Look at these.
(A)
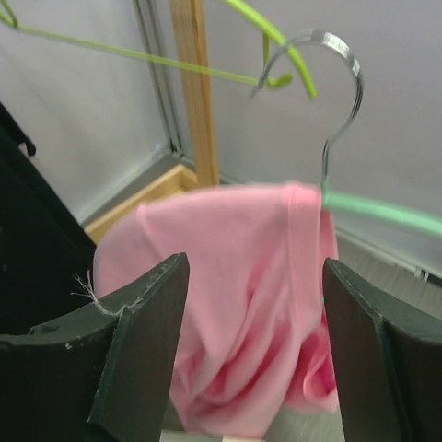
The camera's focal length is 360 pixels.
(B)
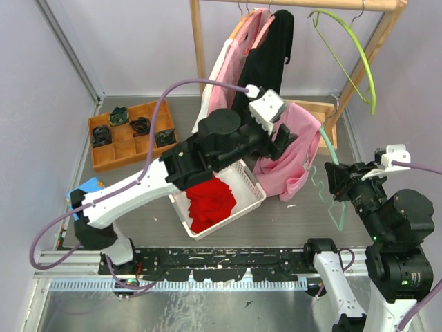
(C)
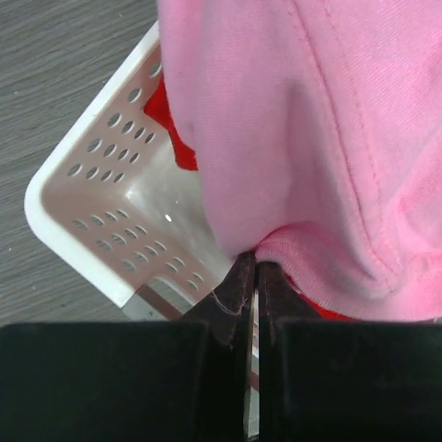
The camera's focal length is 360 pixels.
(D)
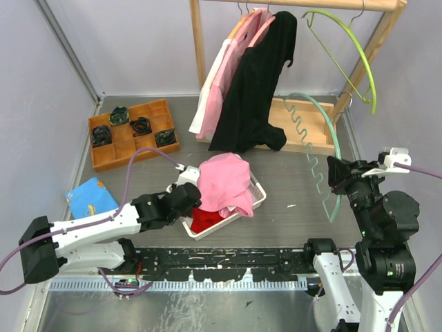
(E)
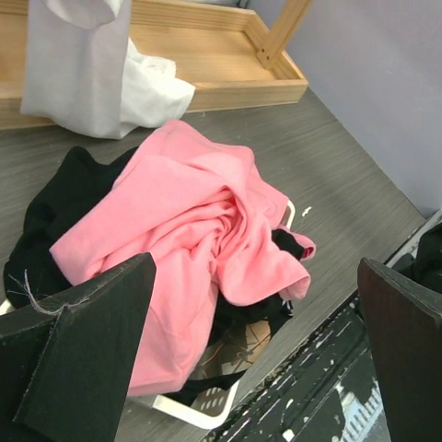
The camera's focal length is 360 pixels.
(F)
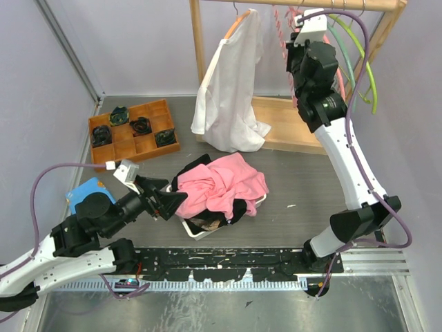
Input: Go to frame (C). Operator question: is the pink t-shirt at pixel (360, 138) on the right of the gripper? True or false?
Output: True.
